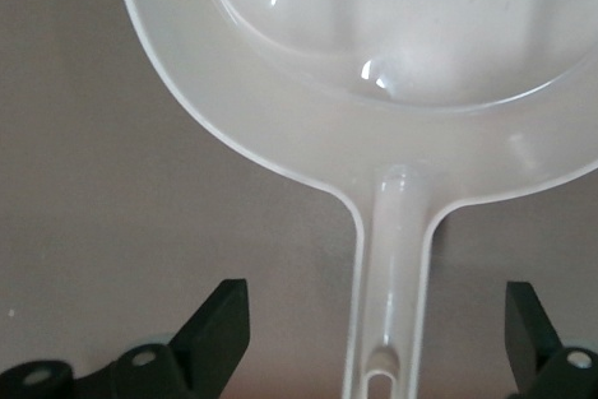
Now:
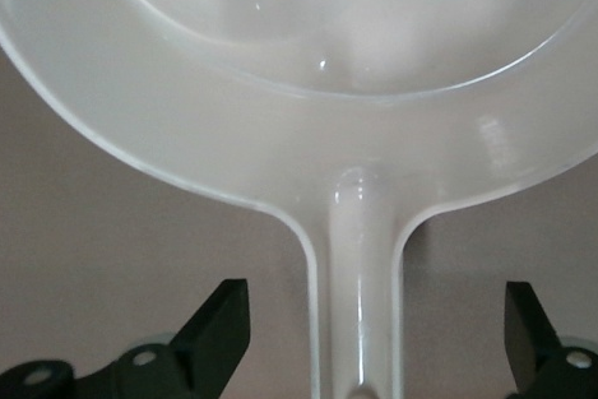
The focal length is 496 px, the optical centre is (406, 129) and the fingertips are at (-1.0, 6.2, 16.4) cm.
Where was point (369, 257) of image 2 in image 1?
[403, 237]
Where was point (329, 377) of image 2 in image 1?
[360, 335]
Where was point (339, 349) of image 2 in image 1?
[370, 313]
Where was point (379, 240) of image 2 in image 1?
[413, 224]
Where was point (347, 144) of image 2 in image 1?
[390, 146]
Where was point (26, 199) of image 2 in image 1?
[110, 165]
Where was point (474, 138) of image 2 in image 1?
[499, 147]
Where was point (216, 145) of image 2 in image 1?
[288, 137]
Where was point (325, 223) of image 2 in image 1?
[371, 207]
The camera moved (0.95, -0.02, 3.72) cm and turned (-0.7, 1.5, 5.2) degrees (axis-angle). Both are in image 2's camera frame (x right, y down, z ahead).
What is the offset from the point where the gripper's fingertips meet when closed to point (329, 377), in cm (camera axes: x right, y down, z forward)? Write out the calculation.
In image 1: (360, 335)
Lens distortion: small
Corrected for the turn = (360, 335) rotated by (0.7, -1.5, -5.2) degrees = (366, 332)
Disparity in y = 332 - 377 = -45 px
Pixels from centre = 332 - 129 = 203 px
Depth = (focal length × move down - pixels from centre × move ahead) / disparity = (496 × (-0.02) - 203 × 3.72) / (-45) = (-9.92 - 755.16) / (-45) = -765.08 / (-45) = 17.0 cm
Right of the camera = (x - centre x) × depth / focal length = (329 - 406) × 17.0 / 496 = -2.6 cm
Down from the camera = (y - centre y) × depth / focal length = (377 - 129) × 17.0 / 496 = 8.5 cm
Offset = (right, down, depth) - fingertips = (-2.6, 8.5, 17.0) - (-1.0, 6.2, 16.4) = (-1.6, 2.3, 0.6) cm
Would the fingertips close on that exact spot? no
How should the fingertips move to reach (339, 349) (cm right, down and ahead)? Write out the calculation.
In image 1: (370, 313)
Lens distortion: small
Corrected for the turn = (370, 313) rotated by (0.7, -1.5, -5.2) degrees = (374, 310)
Disparity in y = 310 - 349 = -39 px
Pixels from centre = 310 - 129 = 181 px
Depth = (focal length × move down - pixels from centre × move ahead) / disparity = (496 × (-0.02) - 181 × 3.72) / (-39) = (-9.92 - 673.32) / (-39) = -683.24 / (-39) = 17.5 cm
Right of the camera = (x - centre x) × depth / focal length = (339 - 406) × 17.5 / 496 = -2.4 cm
Down from the camera = (y - centre y) × depth / focal length = (349 - 129) × 17.5 / 496 = 7.8 cm
Offset = (right, down, depth) - fingertips = (-2.4, 7.8, 17.5) - (-1.0, 6.2, 16.4) = (-1.4, 1.6, 1.1) cm
Would the fingertips close on that exact spot? maybe
